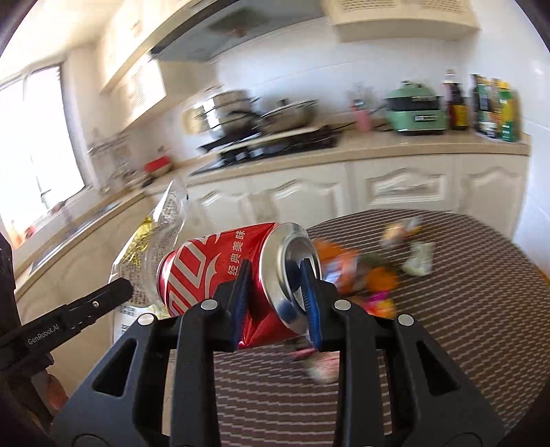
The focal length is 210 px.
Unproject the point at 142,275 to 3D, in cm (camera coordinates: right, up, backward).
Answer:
(-11.3, -5.4, -14.7)

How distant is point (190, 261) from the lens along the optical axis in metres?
0.120

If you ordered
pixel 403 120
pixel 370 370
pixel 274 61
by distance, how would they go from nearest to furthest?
pixel 370 370 < pixel 403 120 < pixel 274 61

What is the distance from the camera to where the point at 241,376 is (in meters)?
0.188

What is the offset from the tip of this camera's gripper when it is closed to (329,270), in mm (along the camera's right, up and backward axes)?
(70, -40, -137)

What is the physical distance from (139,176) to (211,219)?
1042 mm

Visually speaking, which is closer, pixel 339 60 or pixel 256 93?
pixel 339 60

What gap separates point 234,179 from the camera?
2.921 ft

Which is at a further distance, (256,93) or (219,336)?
(256,93)

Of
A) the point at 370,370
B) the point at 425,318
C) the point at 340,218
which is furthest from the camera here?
the point at 340,218

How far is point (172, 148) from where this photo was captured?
1.688 meters

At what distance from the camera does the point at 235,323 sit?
6.9cm

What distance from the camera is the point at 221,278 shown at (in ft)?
0.373

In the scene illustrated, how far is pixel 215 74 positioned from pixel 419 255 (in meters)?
1.548

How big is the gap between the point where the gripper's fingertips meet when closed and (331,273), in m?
0.155

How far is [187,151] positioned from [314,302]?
1.819 metres

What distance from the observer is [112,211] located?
3.178 feet

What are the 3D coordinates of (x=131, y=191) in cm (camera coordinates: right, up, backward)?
(-119.6, 17.4, -146.1)

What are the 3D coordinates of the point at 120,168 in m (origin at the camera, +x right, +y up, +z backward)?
(-1.366, 0.382, -1.474)

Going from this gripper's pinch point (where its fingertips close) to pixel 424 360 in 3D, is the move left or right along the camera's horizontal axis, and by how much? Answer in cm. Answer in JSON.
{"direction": "right", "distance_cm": 4.8}

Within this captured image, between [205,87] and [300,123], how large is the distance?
0.904 metres

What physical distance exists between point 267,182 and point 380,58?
0.939 meters

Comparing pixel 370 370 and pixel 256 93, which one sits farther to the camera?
pixel 256 93

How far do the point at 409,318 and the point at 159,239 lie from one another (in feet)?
0.611

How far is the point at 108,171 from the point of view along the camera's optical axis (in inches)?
53.79

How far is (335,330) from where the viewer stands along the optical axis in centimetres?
6.5

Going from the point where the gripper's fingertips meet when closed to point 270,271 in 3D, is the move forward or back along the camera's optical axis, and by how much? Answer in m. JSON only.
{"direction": "back", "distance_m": 0.033}
